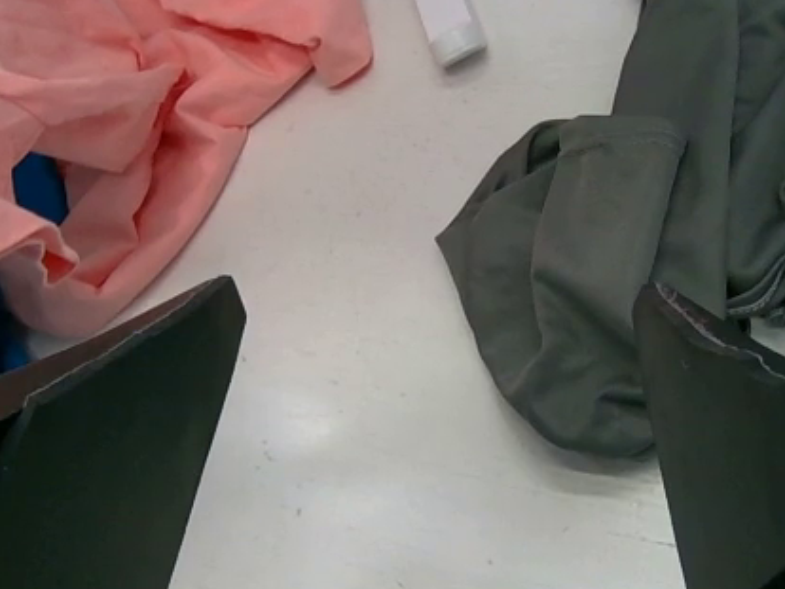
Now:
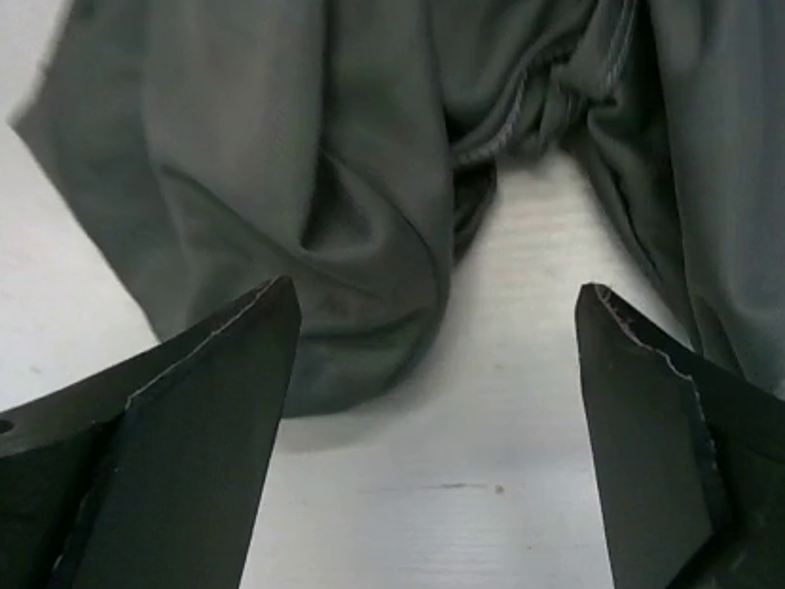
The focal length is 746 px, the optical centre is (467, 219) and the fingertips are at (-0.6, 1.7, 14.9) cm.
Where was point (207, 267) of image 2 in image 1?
[548, 344]
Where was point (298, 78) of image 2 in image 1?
[647, 233]
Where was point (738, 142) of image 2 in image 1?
out of view
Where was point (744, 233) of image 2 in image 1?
out of view
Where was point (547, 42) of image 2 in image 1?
out of view
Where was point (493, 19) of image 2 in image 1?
[767, 230]
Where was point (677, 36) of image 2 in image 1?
out of view
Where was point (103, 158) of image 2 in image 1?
[495, 267]
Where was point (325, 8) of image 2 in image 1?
[667, 199]
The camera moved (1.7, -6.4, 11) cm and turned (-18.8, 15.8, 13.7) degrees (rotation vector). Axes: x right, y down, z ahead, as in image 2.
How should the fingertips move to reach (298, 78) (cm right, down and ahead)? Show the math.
Same point in image 1: (647, 233)
Lens distortion: small
Corrected for the turn = (647, 233) rotated by (18.8, -15.8, -13.7) degrees = (410, -36)
Shift in y = -36 - 78 = -114 px
Pixels from centre = -36 - 219 = -255 px
Depth = (focal length · move down - pixels from centre · move ahead) / shift = (746 · (-6.4) - (-255) · 11) / (-114) = (-4774.4 - (-2805)) / (-114) = -1969.4 / (-114) = 17.3 cm
Right of the camera = (x - centre x) · depth / focal length = (298 - 467) · 17.3 / 746 = -3.9 cm
Down from the camera = (y - centre y) · depth / focal length = (78 - 219) · 17.3 / 746 = -3.3 cm
Offset = (right, down, depth) - fingertips = (-3.9, -3.3, 17.3) - (-0.6, 1.7, 14.9) = (-3.3, -5.0, 2.4) cm
Between the fingers? no
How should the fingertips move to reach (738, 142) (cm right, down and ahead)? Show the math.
Same point in image 1: out of view, so can't triangulate
Depth ≈ 15.9 cm
Right of the camera = (x - centre x) · depth / focal length = (738 - 467) · 15.9 / 746 = 5.8 cm
Down from the camera = (y - centre y) · depth / focal length = (142 - 219) · 15.9 / 746 = -1.6 cm
Offset = (right, down, depth) - fingertips = (5.8, -1.6, 15.9) - (-0.6, 1.7, 14.9) = (6.4, -3.3, 1.0) cm
Between the fingers? no
